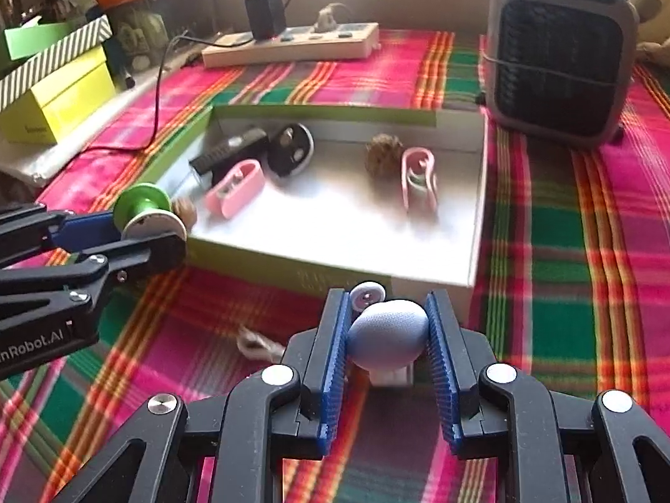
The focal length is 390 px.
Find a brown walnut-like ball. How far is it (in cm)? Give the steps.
Location: (384, 153)
Edge pixels: (381, 177), (386, 134)
Size in the image = √((386 - 381)² + (177 - 134)²) = 43 px
True size ≈ 2.9 cm
Depth = focal length × true size / size in the image = 390 × 2.9 / 43 = 26.3 cm
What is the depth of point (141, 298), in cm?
21.1
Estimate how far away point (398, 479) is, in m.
0.134
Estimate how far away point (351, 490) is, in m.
0.131
